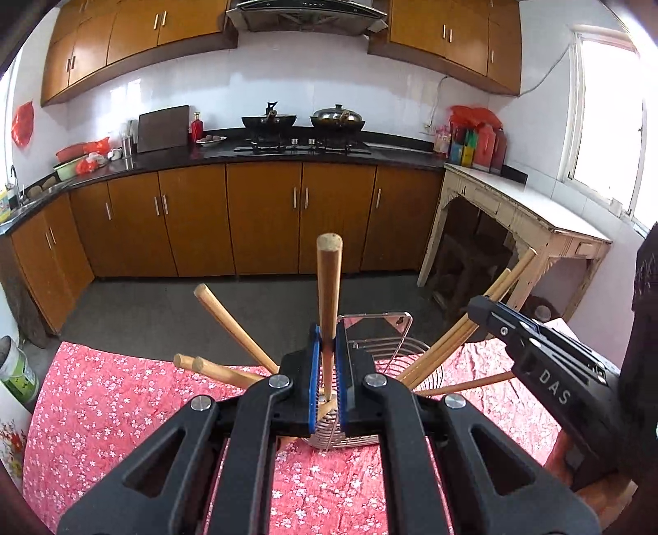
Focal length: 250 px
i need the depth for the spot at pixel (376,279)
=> 1.64 m
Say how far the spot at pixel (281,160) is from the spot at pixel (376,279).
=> 0.96 m
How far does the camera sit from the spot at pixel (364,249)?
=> 1.52 m
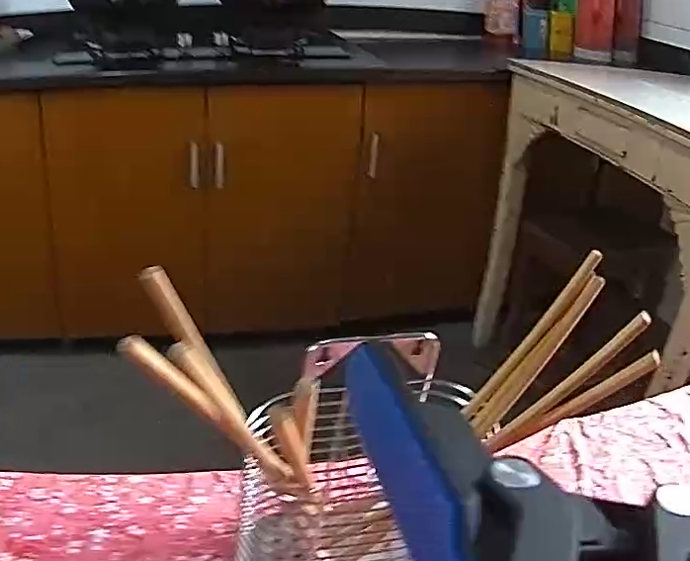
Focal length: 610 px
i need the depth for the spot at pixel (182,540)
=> 0.41 m
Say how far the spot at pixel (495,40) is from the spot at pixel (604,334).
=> 1.11 m
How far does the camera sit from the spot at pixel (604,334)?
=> 1.46 m
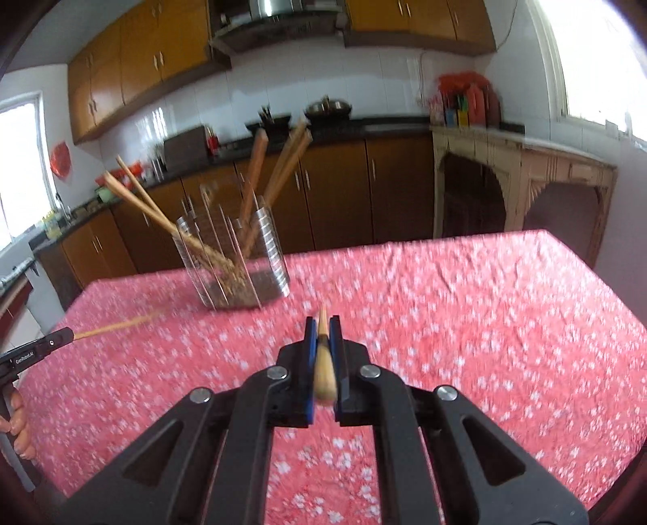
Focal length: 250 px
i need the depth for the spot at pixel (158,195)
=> 1.37 m
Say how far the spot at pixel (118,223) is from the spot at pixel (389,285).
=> 2.08 m
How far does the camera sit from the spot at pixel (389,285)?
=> 0.35 m
